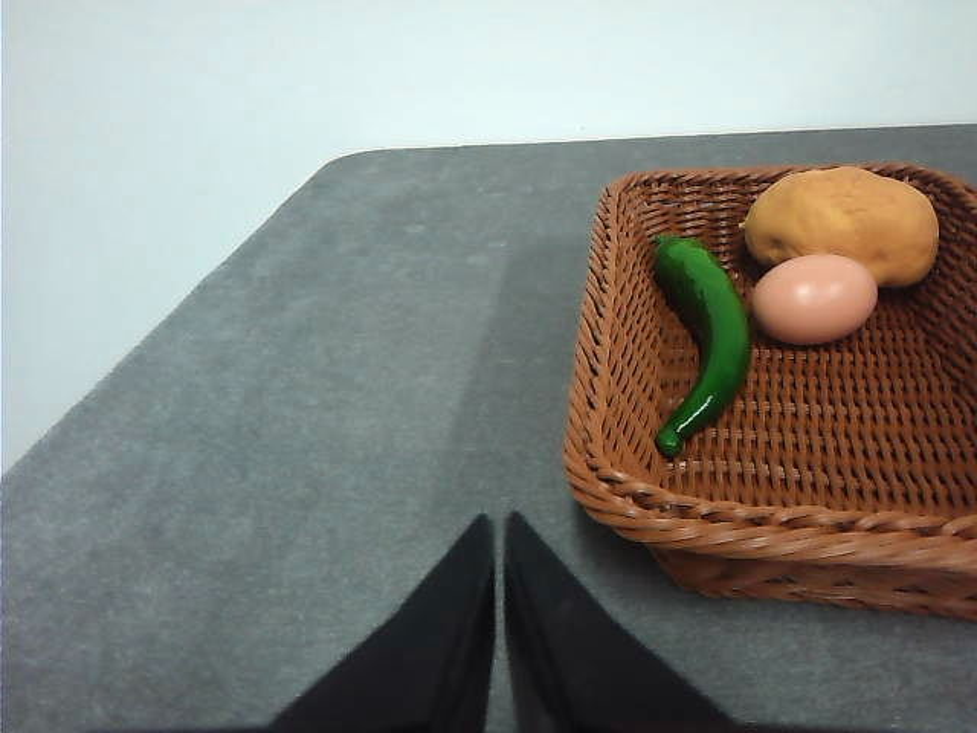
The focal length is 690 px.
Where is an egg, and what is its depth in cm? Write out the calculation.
Location: (812, 298)
Edges: (814, 255), (814, 344)
Size in pixels = 344 - 255 = 89 px
Real size ≈ 4.3 cm
Distance = focal length · real size / size in pixels = 690 · 4.3 / 89 = 33.3 cm
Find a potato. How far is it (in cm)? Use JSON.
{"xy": [843, 225], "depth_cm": 35.0}
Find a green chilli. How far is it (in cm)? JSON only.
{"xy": [706, 338], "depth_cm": 32.9}
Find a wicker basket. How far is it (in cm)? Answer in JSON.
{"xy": [611, 475], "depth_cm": 21.2}
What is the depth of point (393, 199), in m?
0.624
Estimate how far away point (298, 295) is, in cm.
46.5
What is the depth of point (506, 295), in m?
0.442
